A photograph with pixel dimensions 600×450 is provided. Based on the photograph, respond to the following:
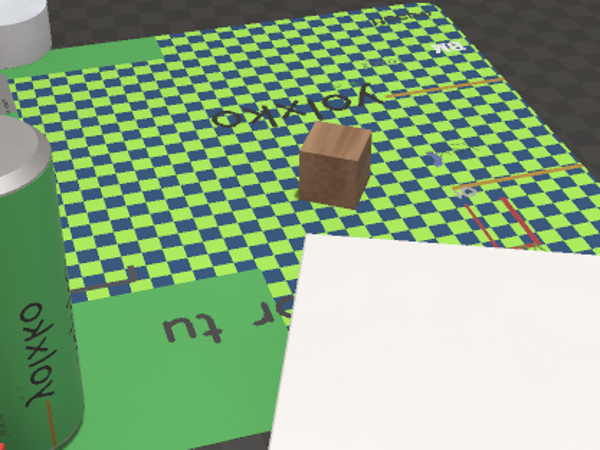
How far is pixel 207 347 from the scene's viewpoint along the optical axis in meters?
0.521

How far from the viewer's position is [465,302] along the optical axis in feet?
1.660

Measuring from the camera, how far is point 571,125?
2.214ft

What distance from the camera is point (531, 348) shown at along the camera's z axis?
0.483 m

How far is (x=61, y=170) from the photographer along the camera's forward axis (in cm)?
63.1

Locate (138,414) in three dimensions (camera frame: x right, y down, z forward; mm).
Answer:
(-67, 79, 488)

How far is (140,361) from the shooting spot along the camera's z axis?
0.513 meters

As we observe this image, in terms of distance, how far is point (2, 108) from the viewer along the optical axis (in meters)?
0.680

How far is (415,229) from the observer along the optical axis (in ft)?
1.944

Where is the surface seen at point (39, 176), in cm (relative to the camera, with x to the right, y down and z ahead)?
(-8.9, -1.7, 40.0)

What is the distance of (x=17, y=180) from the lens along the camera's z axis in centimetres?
39.3
